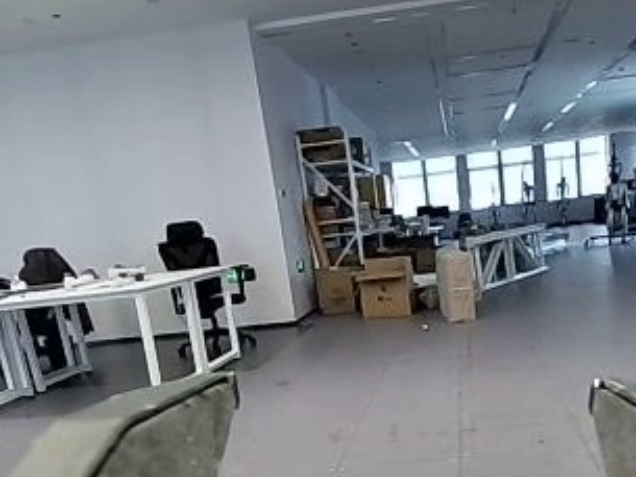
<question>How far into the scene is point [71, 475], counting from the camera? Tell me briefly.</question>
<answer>2.5 inches or so.</answer>
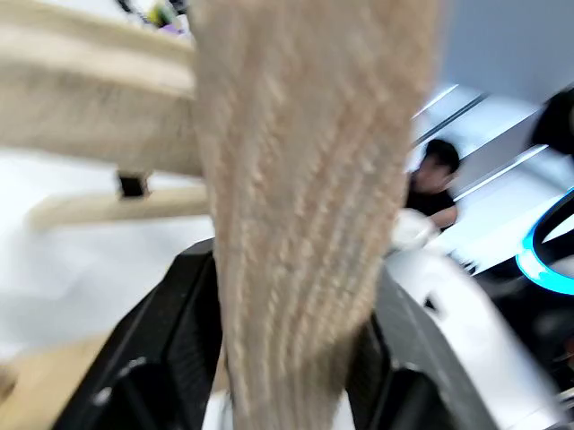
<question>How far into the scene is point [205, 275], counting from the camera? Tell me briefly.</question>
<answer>2.7 inches or so.</answer>
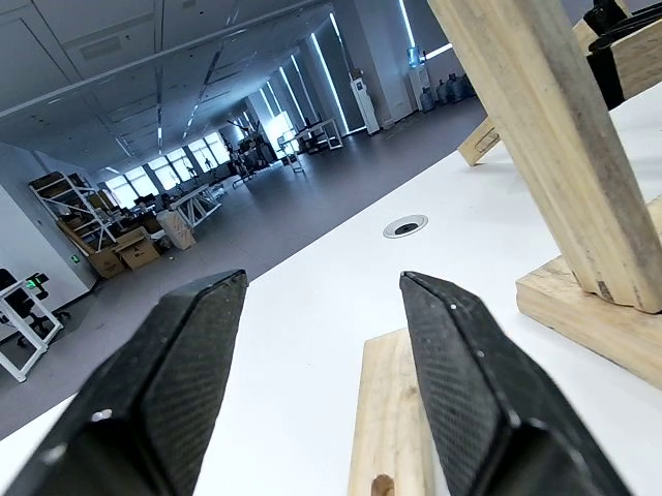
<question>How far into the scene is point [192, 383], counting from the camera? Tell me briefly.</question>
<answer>2.7 inches or so.</answer>
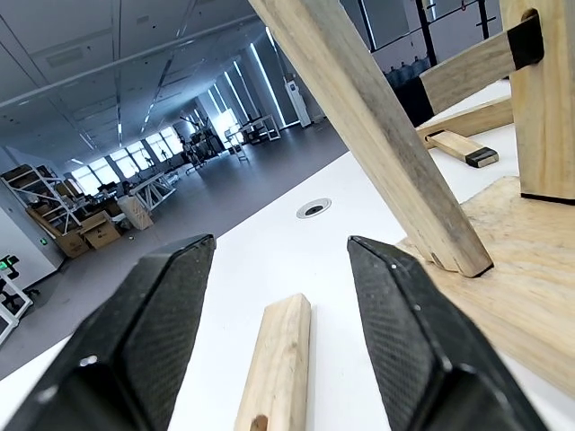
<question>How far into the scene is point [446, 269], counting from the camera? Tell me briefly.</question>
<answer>6.5 inches or so.</answer>
